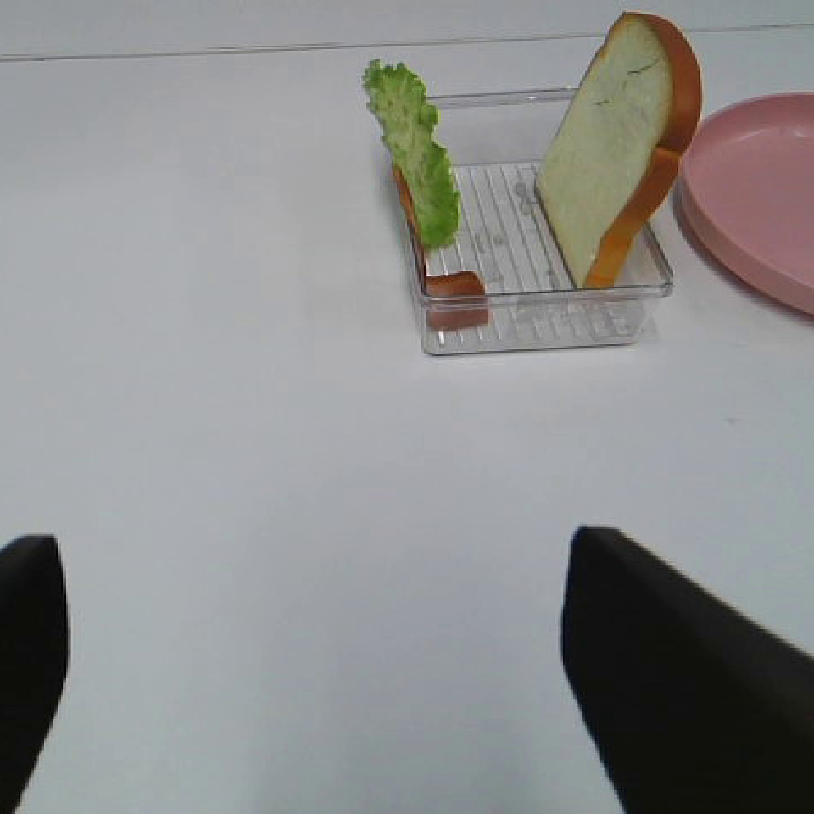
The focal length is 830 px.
Question: Are my fingertips within 20 inches of the lettuce?
Answer: yes

Question: After a 30 inches push forward along its pointing axis, is the end effector still shy of the bread at column 607, row 173?
Answer: no

Question: lateral offset of the bread at column 607, row 173 from the gripper fingers (inches)? Round it.
Answer: right by 7 inches

